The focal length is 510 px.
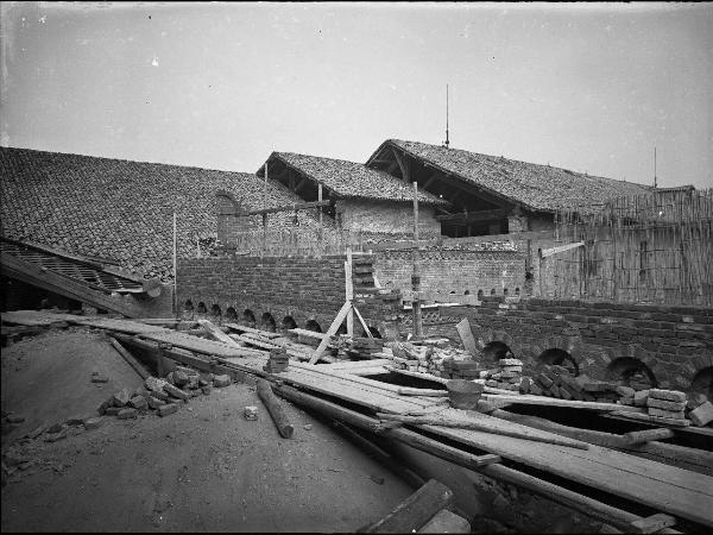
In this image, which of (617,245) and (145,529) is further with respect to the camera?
(617,245)

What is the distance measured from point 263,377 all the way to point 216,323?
882 centimetres

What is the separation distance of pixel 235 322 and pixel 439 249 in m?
6.19

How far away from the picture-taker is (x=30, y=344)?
554 cm

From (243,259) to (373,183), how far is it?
9.98m

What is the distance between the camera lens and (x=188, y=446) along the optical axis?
4.22 m

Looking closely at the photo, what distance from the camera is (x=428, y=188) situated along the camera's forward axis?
24.6 m

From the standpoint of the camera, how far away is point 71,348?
693 centimetres

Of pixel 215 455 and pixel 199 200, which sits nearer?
pixel 215 455

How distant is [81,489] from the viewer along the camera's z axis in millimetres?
3156

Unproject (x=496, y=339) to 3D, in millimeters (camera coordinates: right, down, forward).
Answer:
(2164, 1114, 7859)

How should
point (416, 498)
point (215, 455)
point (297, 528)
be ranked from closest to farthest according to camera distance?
1. point (297, 528)
2. point (416, 498)
3. point (215, 455)

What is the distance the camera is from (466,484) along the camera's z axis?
13.9 feet

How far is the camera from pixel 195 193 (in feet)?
84.3

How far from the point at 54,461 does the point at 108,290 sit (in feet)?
24.1

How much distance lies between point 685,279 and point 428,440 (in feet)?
12.8

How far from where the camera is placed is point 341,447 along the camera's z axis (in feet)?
16.0

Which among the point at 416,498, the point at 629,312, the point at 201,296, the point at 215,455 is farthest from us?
the point at 201,296

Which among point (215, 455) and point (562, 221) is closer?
point (215, 455)

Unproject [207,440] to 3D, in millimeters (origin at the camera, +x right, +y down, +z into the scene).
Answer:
(-1299, 1507, 4418)

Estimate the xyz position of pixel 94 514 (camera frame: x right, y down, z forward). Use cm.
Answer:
(-141, 132, 272)

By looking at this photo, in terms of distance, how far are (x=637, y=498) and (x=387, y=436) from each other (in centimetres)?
207

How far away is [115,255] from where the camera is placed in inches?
759
